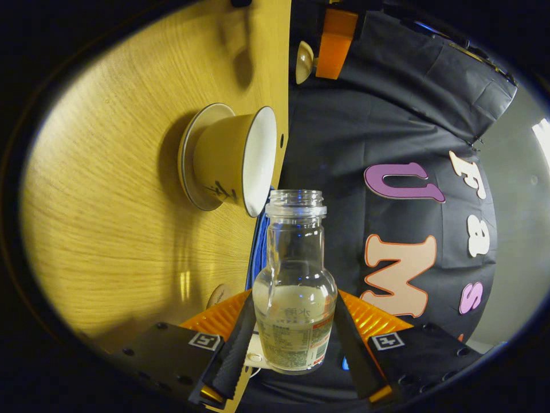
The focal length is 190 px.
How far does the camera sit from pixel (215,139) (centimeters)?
Approximately 11.4 cm.
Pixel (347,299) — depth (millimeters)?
It's about 111 mm away.
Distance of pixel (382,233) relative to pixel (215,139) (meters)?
The distance is about 0.644 m.
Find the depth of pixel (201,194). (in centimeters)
About 13.9 cm.
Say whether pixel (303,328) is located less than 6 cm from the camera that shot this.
no
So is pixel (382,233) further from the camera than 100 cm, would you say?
no
